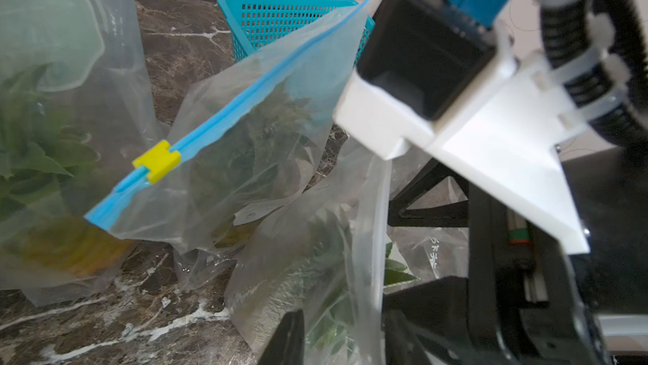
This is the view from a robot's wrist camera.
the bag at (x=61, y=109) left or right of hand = Left.
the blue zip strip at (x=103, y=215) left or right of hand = Left.
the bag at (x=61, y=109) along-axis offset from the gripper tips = 11.6 centimeters.
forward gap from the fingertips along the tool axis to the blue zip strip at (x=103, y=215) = 1.2 centimeters.
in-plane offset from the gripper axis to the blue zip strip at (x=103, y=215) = Left by 8.1 centimeters and up by 3.7 centimeters.
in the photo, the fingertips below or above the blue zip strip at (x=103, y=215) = Below.
